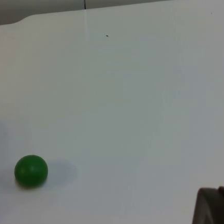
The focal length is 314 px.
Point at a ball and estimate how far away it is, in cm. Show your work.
Location: (31, 170)
Edge pixels: (31, 154), (31, 188)
Span in pixels = 188 - 154 = 34 px
Physical span: about 4.6 cm
Depth = focal length * physical span / span in pixels = 314 * 4.6 / 34 = 42.5 cm
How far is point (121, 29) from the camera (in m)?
0.698
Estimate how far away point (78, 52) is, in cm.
64.4
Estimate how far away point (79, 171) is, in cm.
45.8
